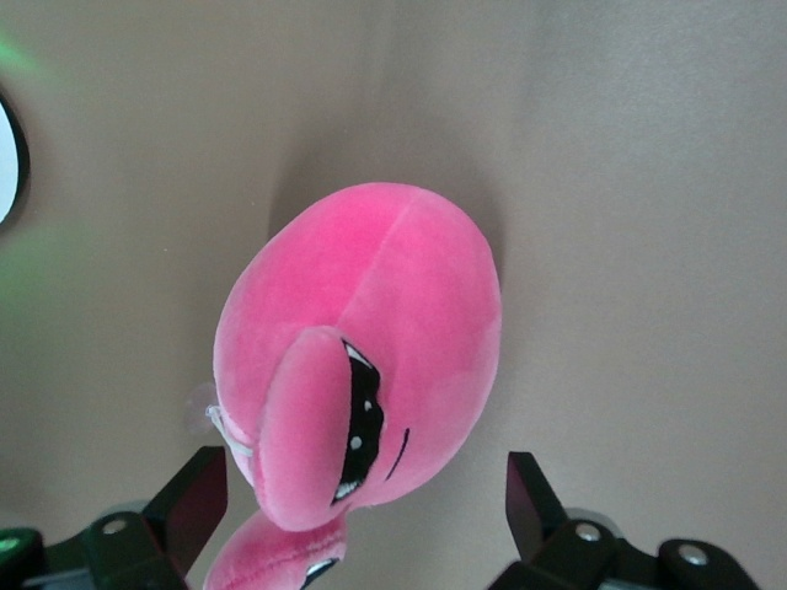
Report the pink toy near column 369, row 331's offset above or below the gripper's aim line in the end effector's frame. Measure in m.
up 0.048 m
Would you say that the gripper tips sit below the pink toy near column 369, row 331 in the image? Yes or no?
yes
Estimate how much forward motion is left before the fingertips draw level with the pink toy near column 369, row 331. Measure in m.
0.023 m
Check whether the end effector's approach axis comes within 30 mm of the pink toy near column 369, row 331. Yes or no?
no
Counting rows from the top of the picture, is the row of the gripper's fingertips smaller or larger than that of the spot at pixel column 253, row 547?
smaller
